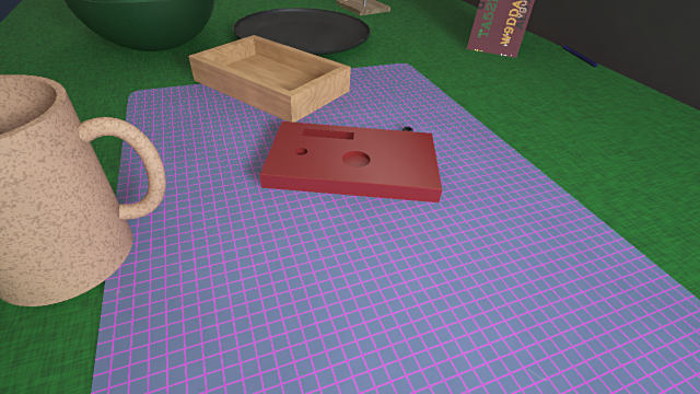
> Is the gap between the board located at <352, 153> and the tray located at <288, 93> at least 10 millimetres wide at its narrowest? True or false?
True.
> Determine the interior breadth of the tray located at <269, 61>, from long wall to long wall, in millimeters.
About 83 millimetres.
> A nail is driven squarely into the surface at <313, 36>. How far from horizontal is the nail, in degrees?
About 90°.
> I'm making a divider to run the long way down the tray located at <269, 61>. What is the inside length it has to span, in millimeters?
About 138 millimetres.
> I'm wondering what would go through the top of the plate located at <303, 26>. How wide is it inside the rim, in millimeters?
About 206 millimetres.
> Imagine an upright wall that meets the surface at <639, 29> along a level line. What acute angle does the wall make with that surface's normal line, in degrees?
About 90°.
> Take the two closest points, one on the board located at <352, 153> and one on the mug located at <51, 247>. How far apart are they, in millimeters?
About 72 millimetres.
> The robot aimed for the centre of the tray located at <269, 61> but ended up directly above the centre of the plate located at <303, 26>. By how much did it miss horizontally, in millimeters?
About 186 millimetres.
